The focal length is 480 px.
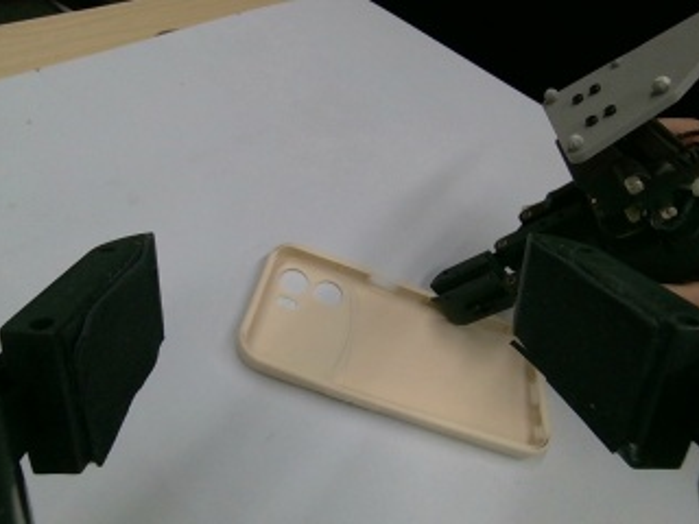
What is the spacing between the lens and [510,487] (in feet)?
0.78

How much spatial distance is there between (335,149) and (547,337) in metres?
0.29

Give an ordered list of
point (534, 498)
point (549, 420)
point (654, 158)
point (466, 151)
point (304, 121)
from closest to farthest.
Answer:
point (654, 158) < point (534, 498) < point (549, 420) < point (304, 121) < point (466, 151)

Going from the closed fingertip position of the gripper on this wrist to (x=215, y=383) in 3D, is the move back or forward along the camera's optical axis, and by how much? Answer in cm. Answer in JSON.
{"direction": "forward", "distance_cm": 11.0}

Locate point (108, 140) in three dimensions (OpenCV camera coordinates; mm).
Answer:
(-158, -80, 297)

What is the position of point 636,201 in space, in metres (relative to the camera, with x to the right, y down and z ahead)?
(0.121, -0.026, 0.211)

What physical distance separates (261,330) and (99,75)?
0.24 meters

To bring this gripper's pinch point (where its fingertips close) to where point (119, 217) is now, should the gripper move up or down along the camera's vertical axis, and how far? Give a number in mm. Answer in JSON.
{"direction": "up", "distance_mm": 28}

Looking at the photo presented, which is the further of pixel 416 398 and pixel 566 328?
pixel 416 398

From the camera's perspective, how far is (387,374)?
25.5cm

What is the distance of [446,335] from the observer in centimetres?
28.6

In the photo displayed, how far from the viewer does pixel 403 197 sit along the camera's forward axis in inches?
13.99

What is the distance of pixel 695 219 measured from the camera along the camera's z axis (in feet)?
0.67

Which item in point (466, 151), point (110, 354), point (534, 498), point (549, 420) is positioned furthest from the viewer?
point (466, 151)

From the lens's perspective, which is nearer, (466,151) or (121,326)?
(121,326)

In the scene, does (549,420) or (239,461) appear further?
(549,420)

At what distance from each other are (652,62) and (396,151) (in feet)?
0.69

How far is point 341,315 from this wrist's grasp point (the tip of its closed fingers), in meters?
0.16

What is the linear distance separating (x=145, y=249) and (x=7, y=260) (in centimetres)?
19.0

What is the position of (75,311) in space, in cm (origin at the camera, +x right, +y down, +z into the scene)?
(-4.1, 0.7, 6.8)

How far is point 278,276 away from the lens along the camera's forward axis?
273 millimetres

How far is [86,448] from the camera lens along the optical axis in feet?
0.23

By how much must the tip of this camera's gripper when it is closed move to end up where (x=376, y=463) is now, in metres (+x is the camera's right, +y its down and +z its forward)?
(0.012, 0.093, 0.112)

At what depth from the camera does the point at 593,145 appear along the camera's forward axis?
0.633ft

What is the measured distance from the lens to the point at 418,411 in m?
0.24

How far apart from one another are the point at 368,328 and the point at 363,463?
7.5cm

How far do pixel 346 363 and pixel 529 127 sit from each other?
349 mm
